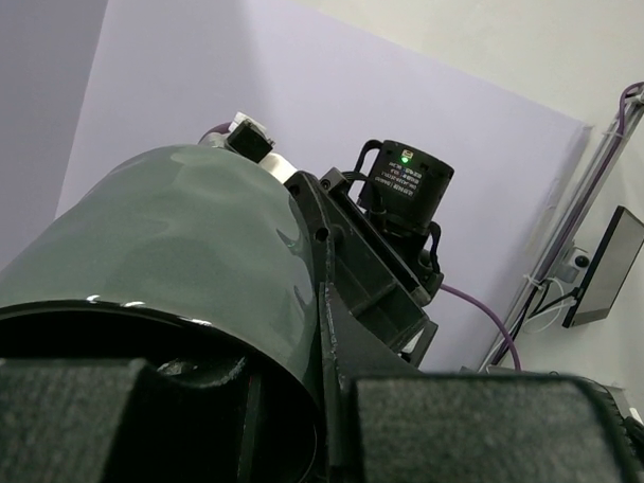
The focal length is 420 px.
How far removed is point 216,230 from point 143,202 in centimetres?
2.0

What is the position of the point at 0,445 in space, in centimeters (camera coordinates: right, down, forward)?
(-2.3, 1.5, 3.0)

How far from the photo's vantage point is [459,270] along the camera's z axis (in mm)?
902

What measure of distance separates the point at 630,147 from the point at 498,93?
315 mm

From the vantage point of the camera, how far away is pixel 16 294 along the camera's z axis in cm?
7.5

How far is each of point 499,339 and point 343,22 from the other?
0.736 meters

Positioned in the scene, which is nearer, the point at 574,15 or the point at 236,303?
the point at 236,303

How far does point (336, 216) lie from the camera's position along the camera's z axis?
0.207 meters

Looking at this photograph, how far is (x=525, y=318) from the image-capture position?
83.4 centimetres

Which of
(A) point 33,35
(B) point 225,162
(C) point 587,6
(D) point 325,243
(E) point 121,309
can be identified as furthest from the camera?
(C) point 587,6

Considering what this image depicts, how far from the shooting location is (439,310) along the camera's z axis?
0.910 meters

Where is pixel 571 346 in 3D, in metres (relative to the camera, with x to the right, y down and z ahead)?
(0.572, 0.242, 0.946)

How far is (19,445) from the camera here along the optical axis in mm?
30

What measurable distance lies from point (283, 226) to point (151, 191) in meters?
0.038

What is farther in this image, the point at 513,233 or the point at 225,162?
the point at 513,233

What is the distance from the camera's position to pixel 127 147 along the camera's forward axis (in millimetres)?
901

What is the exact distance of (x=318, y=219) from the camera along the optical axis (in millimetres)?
197

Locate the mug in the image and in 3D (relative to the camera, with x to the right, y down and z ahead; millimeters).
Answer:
(174, 247), at (-32, 1, 88)
